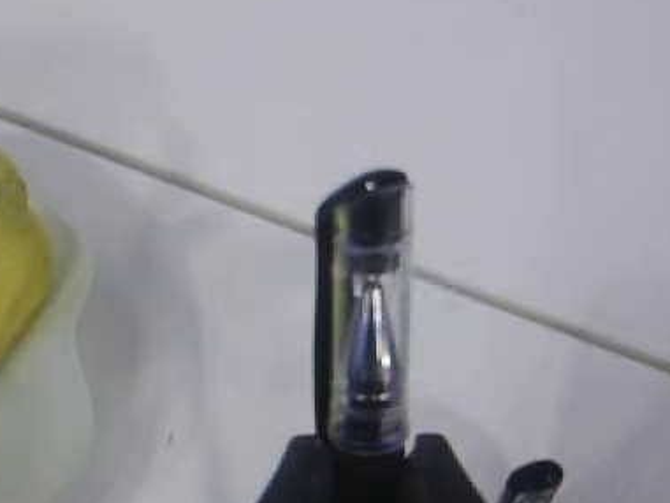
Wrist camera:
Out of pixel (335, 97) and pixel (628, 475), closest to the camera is pixel (628, 475).
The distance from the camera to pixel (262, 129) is 43.0 cm.
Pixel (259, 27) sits 45.6 cm from the camera.
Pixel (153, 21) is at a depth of 44.7 cm.
